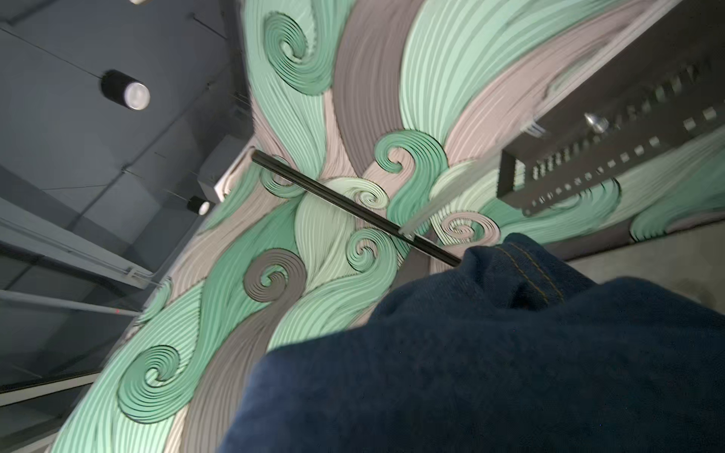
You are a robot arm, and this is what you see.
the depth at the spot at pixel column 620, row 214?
Approx. 557mm

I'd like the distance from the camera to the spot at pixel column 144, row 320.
Approx. 600mm

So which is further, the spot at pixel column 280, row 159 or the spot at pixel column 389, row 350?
The spot at pixel column 280, row 159

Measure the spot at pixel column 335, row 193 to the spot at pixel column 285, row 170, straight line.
Approx. 173mm

